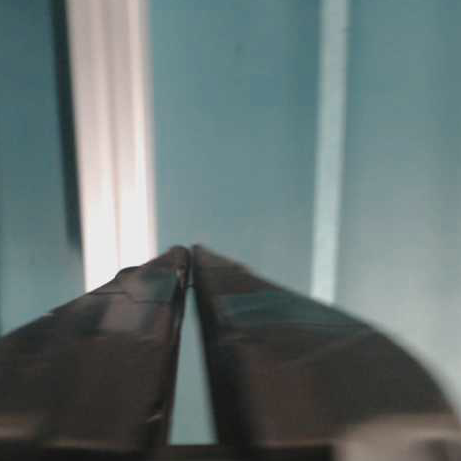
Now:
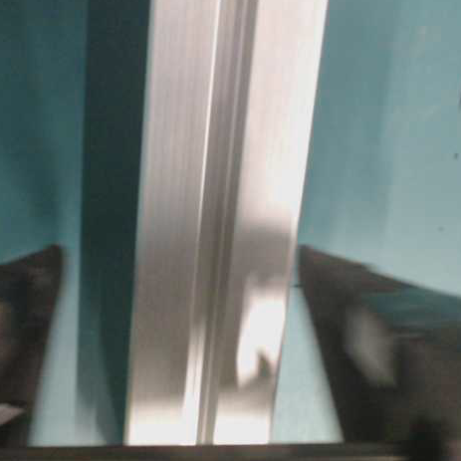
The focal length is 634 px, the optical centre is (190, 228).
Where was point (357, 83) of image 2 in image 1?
[197, 49]
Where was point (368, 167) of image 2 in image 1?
[207, 91]
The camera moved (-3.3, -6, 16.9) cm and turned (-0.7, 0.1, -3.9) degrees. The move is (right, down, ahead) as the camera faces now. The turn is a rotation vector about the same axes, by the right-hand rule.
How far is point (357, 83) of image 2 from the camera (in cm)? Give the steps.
Same point in image 1: (197, 49)
Lens distortion: small
With the camera's turn undone = (197, 49) rotated by (0.7, -0.1, 3.9) degrees = (208, 41)
Shift in x = 208 − 357 = -149 px
Pixels from centre = 208 − 190 = 18 px
Depth = (focal length × move right − pixels from centre × move ahead) ÷ shift = (634 × (-3.3) − 18 × 16.9) ÷ (-149) = (-2092.2 − 304.2) ÷ (-149) = -2396.4 ÷ (-149) = 16.1 cm
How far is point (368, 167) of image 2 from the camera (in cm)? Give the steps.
Same point in image 1: (207, 91)
Lens distortion: small
With the camera's turn undone = (207, 91) rotated by (0.7, -0.1, 3.9) degrees = (216, 84)
Shift in x = 216 − 368 = -152 px
Pixels from centre = 216 − 190 = 26 px
Depth = (focal length × move right − pixels from centre × move ahead) ÷ shift = (634 × (-3.3) − 26 × 16.9) ÷ (-152) = (-2092.2 − 439.4) ÷ (-152) = -2531.6 ÷ (-152) = 16.7 cm
